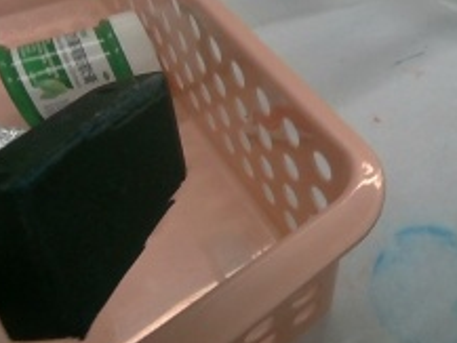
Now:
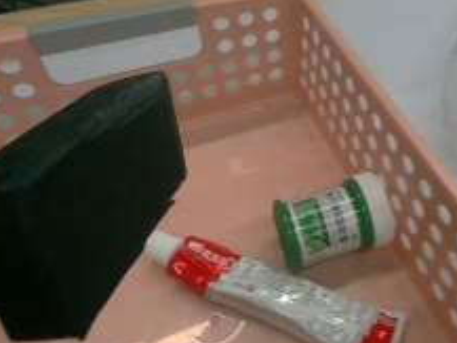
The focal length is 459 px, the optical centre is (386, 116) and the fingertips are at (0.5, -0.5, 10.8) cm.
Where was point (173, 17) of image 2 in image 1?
out of view
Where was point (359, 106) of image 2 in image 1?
out of view
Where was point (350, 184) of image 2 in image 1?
[102, 24]
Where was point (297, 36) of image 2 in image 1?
out of view
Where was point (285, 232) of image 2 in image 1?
[7, 80]
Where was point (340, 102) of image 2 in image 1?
out of view
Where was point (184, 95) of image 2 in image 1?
out of view
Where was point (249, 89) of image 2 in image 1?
out of view
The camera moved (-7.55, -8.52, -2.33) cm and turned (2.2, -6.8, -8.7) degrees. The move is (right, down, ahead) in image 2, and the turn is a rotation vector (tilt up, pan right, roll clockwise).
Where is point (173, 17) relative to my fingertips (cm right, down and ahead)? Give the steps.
Match in image 1: out of view, so can't triangulate
Depth ≈ 25.4 cm
Right of the camera = (x − centre x) × depth ÷ focal length = (173 − 386) × 25.4 ÷ 459 = -11.8 cm
Down from the camera = (y − centre y) × depth ÷ focal length = (17 − 116) × 25.4 ÷ 459 = -5.5 cm
From the fingertips = (right, down, depth) − fingertips = (-11.8, -5.5, 25.4) − (0.5, -0.5, 10.8) = (-12.3, -5.0, 14.6) cm
Would the fingertips close on that exact spot? no
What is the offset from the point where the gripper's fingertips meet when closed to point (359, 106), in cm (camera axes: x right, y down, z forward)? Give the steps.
Match in image 1: out of view, so can't triangulate
Depth ≈ 24.4 cm
Right of the camera = (x − centre x) × depth ÷ focal length = (359 − 386) × 24.4 ÷ 459 = -1.4 cm
Down from the camera = (y − centre y) × depth ÷ focal length = (106 − 116) × 24.4 ÷ 459 = -0.5 cm
From the fingertips = (right, down, depth) − fingertips = (-1.4, -0.5, 24.4) − (0.5, -0.5, 10.8) = (-1.9, 0.0, 13.6) cm
Would the fingertips close on that exact spot? no
